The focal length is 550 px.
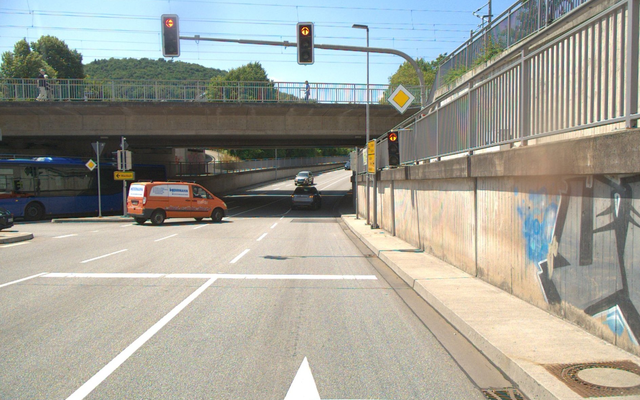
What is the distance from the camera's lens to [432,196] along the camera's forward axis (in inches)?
498

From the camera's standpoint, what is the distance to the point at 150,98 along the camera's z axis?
35379mm

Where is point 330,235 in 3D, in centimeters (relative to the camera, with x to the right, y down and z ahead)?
(39, 123, 2031)

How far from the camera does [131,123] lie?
34.4m

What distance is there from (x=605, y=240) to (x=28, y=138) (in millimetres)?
36713

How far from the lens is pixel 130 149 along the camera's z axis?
45084mm

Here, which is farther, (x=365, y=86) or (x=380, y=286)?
(x=365, y=86)

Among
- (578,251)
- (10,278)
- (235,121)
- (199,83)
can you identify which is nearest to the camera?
(578,251)

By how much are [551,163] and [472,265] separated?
3.66 m

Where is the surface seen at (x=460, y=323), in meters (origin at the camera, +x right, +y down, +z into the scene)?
(1.64, 1.38, 6.38)

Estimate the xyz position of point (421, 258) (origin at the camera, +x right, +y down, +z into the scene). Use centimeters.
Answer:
(217, 120, 1173)

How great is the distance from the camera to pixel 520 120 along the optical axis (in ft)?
24.6

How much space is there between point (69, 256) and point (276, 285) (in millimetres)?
6779

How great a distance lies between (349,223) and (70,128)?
19.2 metres

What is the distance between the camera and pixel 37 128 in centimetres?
3341

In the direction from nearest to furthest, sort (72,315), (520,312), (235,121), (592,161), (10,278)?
(592,161)
(520,312)
(72,315)
(10,278)
(235,121)

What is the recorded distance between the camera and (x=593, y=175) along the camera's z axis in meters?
5.37

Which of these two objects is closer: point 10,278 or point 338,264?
point 10,278

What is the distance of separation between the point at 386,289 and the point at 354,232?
41.8 feet

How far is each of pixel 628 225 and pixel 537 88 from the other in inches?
102

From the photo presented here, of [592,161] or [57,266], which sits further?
[57,266]

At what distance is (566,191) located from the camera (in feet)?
19.6

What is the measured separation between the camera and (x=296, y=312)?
7209mm
